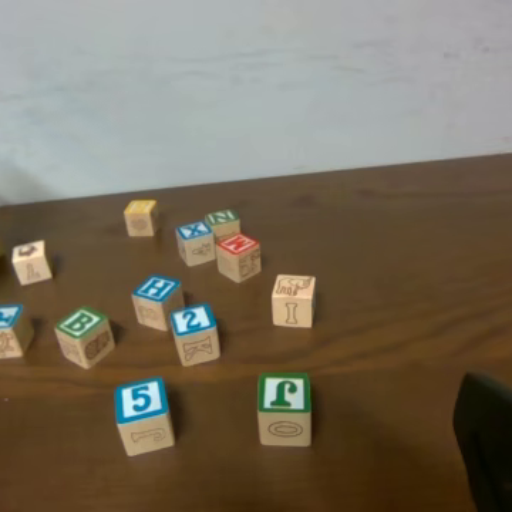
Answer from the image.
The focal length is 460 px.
### Where along the depth axis is the green block at x=283, y=388, counting from the camera, in millimeters? Return JSON.
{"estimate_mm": 272}

### How wide do my fingers need to spread to hold the green block at x=283, y=388, in millimeters? Return JSON.
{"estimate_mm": 30}

